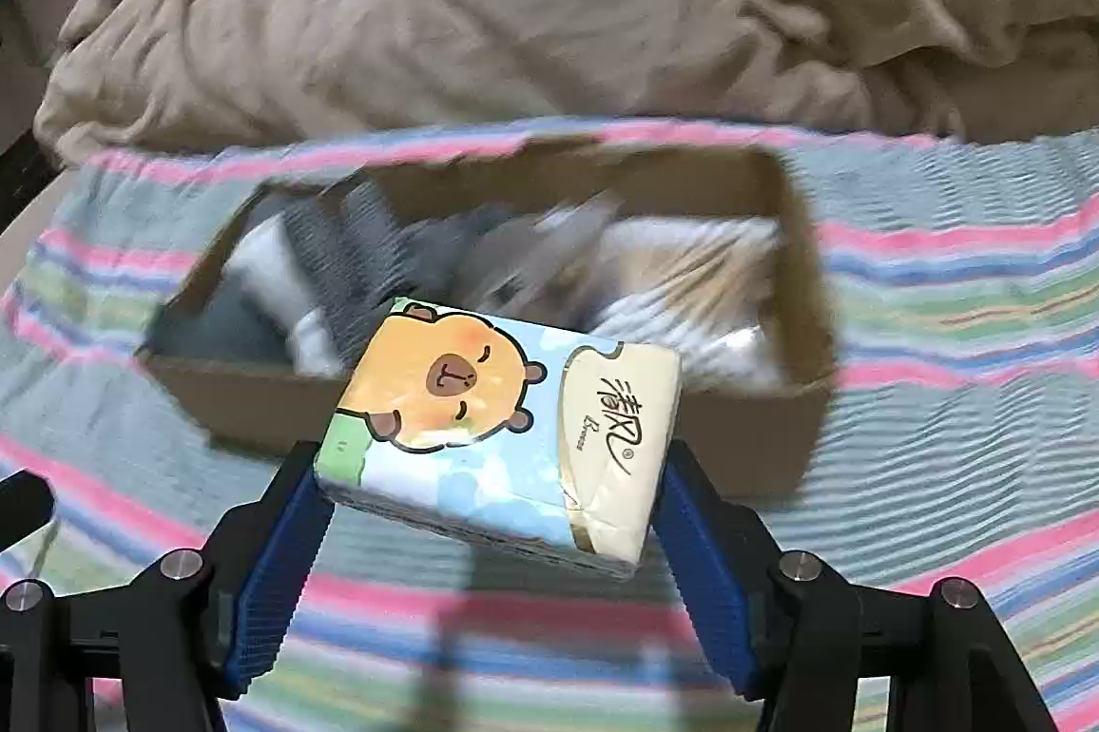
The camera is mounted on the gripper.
### Relative to the cartoon-printed tissue pack at column 485, row 429, where is the striped towel at column 469, row 725 along the camera's left/right, up/down and forward/back axes? (in inches) A rough figure will do. Positive means right and up and forward.
0, -4, 2

### Quick one: in the image, is the cartoon-printed tissue pack right of the shallow cardboard box at column 754, row 442 or left of it?
left

### To get the shallow cardboard box at column 754, row 442 to the striped towel at column 469, row 725, which way does it have to go in the frame: down or up?
down

